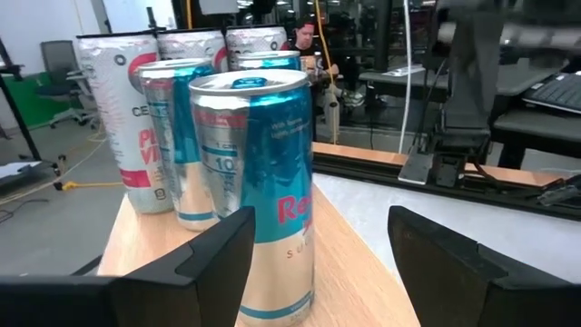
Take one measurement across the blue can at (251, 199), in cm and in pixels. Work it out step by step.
True span ≈ 4.6 cm
Edge pixels: (214, 204), (311, 192)
Span in pixels = √((311 − 214)² + (204 − 192)²) = 98 px
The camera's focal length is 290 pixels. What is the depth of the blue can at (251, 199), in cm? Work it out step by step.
Distance = focal length × true span / span in pixels = 290 × 4.6 / 98 = 13.6 cm
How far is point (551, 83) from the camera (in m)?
0.881
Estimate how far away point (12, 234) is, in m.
1.898
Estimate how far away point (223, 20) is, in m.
3.275
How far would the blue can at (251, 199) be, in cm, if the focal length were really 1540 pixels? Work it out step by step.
Distance = focal length × true span / span in pixels = 1540 × 4.6 / 98 = 72.3 cm
